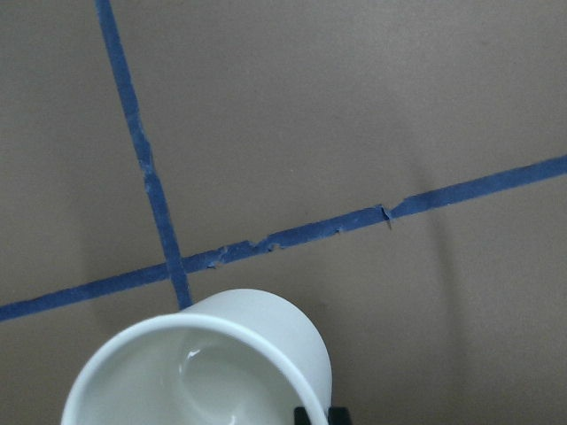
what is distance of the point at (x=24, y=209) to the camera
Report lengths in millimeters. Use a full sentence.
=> From the lens, the point at (x=24, y=209) is about 254 mm away.
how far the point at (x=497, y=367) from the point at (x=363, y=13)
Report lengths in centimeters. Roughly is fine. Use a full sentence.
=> Between the point at (x=497, y=367) and the point at (x=363, y=13), the distance is 21 cm.
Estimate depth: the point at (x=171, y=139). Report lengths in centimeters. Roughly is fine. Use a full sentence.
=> From where the picture was taken, the point at (x=171, y=139) is about 24 cm away.
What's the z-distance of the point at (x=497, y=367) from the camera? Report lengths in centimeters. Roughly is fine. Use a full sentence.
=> The point at (x=497, y=367) lies at roughly 22 cm from the camera.
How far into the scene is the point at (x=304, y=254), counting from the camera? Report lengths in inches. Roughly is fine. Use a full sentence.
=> The point at (x=304, y=254) sits 9 in from the camera.
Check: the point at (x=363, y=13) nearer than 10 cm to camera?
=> no
